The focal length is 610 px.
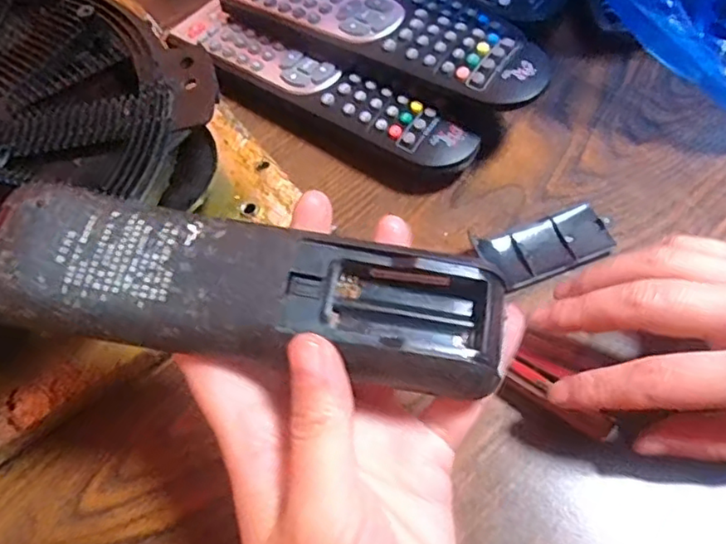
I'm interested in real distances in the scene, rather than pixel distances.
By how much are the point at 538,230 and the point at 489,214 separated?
27 mm

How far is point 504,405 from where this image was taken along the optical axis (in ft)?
0.854

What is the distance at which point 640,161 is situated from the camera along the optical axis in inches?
12.44

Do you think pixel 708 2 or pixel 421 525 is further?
pixel 708 2

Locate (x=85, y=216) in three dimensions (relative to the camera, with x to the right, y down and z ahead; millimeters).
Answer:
(-82, -17, 187)

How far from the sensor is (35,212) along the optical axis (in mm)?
185

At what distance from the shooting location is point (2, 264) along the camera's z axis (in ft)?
0.581

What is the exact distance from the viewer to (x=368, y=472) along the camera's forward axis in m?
0.191

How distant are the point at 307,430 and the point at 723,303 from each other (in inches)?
5.73

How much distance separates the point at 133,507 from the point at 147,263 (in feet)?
0.413

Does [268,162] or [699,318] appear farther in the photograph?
[268,162]

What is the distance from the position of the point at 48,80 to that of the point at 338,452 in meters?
0.237

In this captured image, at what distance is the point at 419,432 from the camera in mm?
196

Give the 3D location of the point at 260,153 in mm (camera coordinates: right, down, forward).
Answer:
(-55, -64, 333)

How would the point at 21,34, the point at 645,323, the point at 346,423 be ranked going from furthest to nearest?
the point at 21,34
the point at 645,323
the point at 346,423

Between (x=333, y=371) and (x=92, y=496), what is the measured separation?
15.1 centimetres

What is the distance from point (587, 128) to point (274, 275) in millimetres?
226

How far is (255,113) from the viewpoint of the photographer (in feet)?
1.163

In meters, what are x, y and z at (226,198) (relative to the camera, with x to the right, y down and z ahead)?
(-0.069, -0.038, 0.317)

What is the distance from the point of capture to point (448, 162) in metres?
0.299

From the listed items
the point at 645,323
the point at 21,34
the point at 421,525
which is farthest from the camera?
the point at 21,34

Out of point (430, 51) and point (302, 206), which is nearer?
point (302, 206)

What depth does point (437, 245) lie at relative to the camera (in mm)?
304
